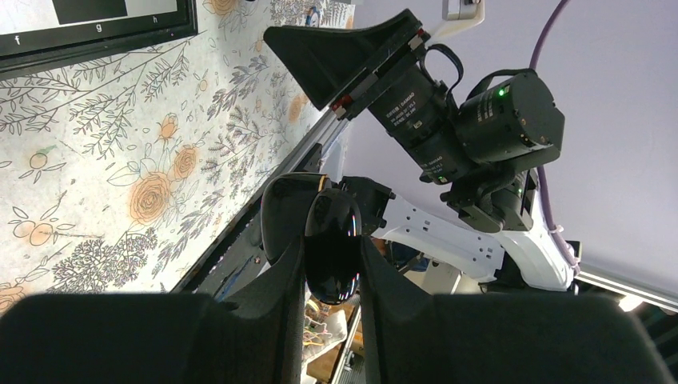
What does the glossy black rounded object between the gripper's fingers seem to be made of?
It seems to be made of smooth, shiny plastic or a similarly glossy material.
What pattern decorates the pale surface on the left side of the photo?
It is decorated with orange flowers and dark, line-drawn leafy sprigs.
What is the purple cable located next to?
The purple cable is next to the robot arm on the right side of the photo.
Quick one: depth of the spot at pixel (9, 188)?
164 millimetres
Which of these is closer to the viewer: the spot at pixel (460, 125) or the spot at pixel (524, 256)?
the spot at pixel (460, 125)
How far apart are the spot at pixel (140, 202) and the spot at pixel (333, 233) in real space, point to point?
187 millimetres
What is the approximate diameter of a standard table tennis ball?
About 40 millimetres.
